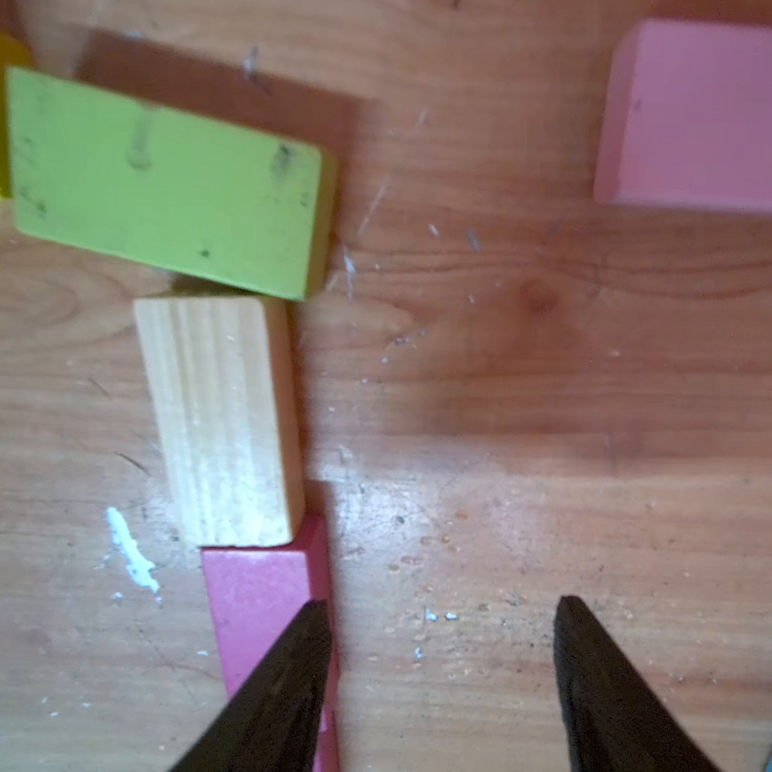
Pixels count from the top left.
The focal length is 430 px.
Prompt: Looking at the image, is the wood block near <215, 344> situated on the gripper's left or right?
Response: Left for the wood block near <215, 344>.

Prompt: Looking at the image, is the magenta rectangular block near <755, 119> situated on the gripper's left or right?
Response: Right for the magenta rectangular block near <755, 119>.

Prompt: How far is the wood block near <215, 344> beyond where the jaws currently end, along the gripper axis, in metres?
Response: Something like 0.030 m.

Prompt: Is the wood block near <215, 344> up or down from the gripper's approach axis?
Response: Go up.

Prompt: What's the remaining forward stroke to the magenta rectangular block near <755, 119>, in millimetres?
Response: 34 mm or so.

